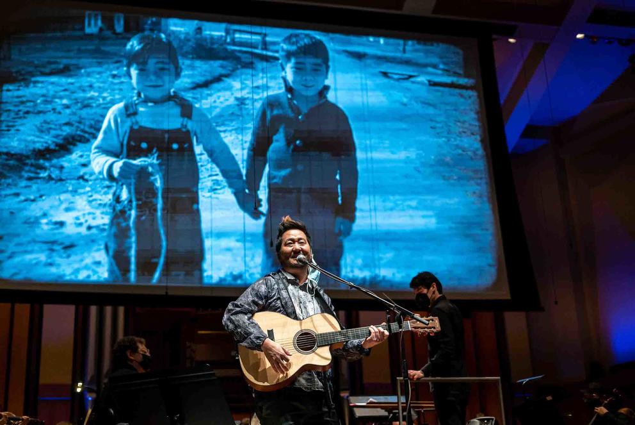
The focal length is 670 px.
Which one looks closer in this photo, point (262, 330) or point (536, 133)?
point (262, 330)

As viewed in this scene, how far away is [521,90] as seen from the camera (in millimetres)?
9844

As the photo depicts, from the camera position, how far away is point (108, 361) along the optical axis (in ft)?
27.6

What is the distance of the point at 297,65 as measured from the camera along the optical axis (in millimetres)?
7895

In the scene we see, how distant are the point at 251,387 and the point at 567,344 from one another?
7773mm

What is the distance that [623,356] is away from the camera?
9156mm

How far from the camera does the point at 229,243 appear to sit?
698 cm

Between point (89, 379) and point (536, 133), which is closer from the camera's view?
point (89, 379)

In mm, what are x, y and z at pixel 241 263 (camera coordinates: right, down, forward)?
(-791, 523, 6949)

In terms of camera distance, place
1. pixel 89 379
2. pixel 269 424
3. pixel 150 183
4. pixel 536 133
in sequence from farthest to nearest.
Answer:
1. pixel 536 133
2. pixel 89 379
3. pixel 150 183
4. pixel 269 424

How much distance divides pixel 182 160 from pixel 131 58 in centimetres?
138

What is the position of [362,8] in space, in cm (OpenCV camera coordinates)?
(58, -264, 871)

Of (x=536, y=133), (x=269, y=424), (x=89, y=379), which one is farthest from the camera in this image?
(x=536, y=133)

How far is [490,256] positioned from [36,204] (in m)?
4.85

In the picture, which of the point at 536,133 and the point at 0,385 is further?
the point at 536,133

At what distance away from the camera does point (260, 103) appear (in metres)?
7.57

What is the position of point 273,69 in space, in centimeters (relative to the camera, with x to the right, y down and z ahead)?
(-52, -166, 780)

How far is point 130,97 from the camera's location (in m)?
7.34

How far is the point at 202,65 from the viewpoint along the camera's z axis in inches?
300

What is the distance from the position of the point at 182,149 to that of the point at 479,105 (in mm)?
3622

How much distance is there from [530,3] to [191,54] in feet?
15.2

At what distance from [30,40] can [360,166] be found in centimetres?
390

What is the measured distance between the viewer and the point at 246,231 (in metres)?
7.03
